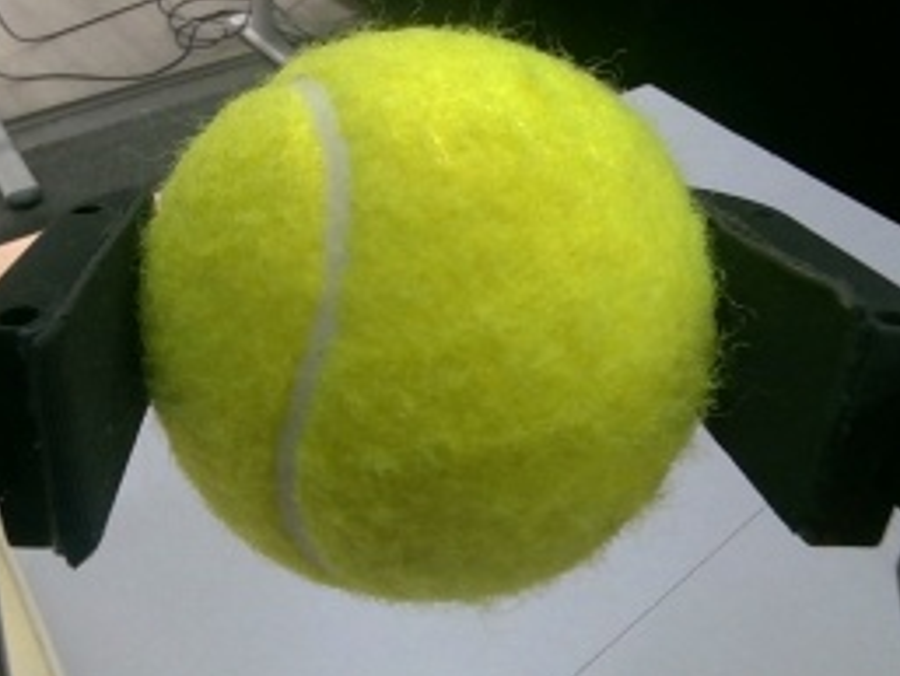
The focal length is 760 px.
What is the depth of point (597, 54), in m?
1.544
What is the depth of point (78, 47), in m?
2.049
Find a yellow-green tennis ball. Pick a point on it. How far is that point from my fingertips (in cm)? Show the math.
Where the fingertips would meet: pixel (397, 271), depth: about 10.8 cm
Yellow-green tennis ball: pixel (428, 288), depth: about 7.5 cm
Forward = object depth - fingertip depth = 7.5 - 10.8 = -3.3 cm
Right of the fingertips: about 0.2 cm
Down from the fingertips: about 0.3 cm
Distance = sqrt(forward^2 + right^2 + down^2) = sqrt((-3.3)^2 + 0.2^2 + 0.3^2) = 3.3 cm
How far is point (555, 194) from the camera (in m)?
0.077
